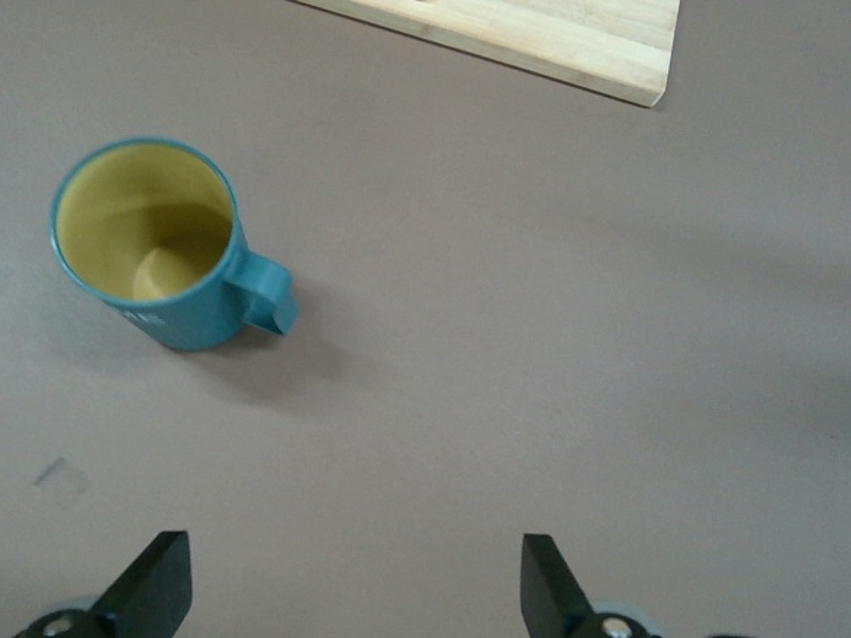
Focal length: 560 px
Question: If this picture were projected onto a screen, which side would the cup be on for the audience in front: left or right?
Answer: Left

Question: With x growing to the right, is centre_x minus the cup's x less than zero?
Answer: No

